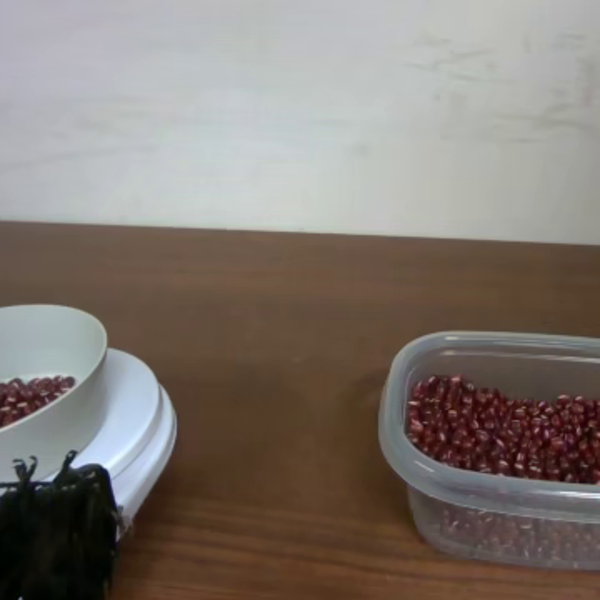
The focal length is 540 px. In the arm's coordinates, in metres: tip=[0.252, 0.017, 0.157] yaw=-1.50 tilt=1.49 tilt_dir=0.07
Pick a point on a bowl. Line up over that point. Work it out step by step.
Bowl: at (25, 342)
Spot straight below the gripper: below the picture
Offset right in the picture ≈ -0.212 m
Offset up in the picture ≈ 0.199 m
Picture right, in the arm's axes = (cos(yaw), sin(yaw)) = (cos(-1.50), sin(-1.50)) = (0.071, -0.997)
Picture up, in the arm's axes = (-sin(yaw), cos(yaw)) = (0.997, 0.071)
Move = offset right × picture right + offset up × picture up = -0.212 × (0.071, -0.997) + 0.199 × (0.997, 0.071) = (0.183, 0.225) m
New position = tip + move = (0.252, 0.017) + (0.183, 0.225) = (0.435, 0.242) m
Length of the move = √(0.183² + 0.225²) = 0.290 m
Lined up to begin with (within 0.02 m)? 0.290 ≥ 0.02, so no
